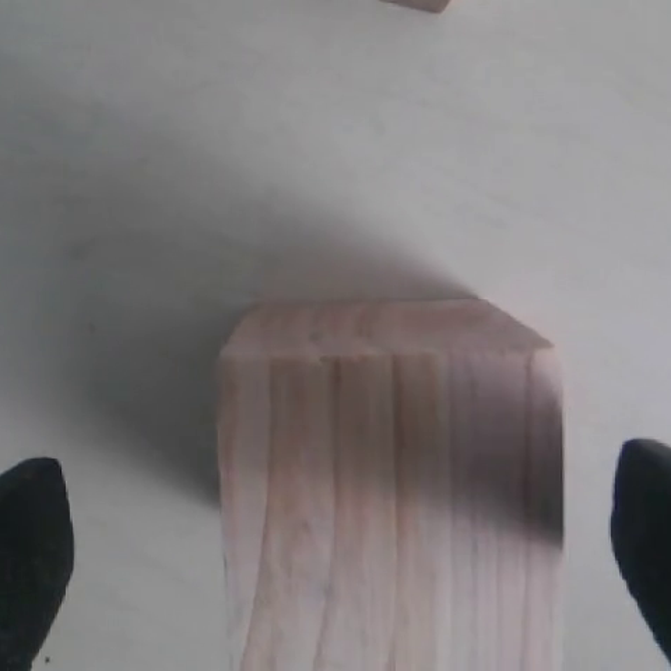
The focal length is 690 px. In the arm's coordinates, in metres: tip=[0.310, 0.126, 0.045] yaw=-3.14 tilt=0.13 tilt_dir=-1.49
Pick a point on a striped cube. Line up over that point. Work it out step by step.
Striped cube: pixel (387, 462)
Going straight down, the gripper lands at: (338, 494)
Offset right in the picture ~ 0.009 m
Offset up in the picture ~ 0.006 m
Picture right, in the arm's axes = (cos(yaw), sin(yaw)) = (cos(-3.14), sin(-3.14)) = (-1.000, -0.002)
Picture up, in the arm's axes = (-sin(yaw), cos(yaw)) = (0.002, -1.000)
Move = offset right * picture right + offset up * picture up = 0.009 * (-1.000, -0.002) + 0.006 * (0.002, -1.000) = (-0.009, -0.006) m
Target = tip + move = (0.310, 0.126) + (-0.009, -0.006) = (0.301, 0.120) m
Length of the move = sqrt((-0.009)**2 + (-0.006)**2) = 0.011 m
Lined up before the move (within 0.02 m)? 0.011 < 0.02, so yes
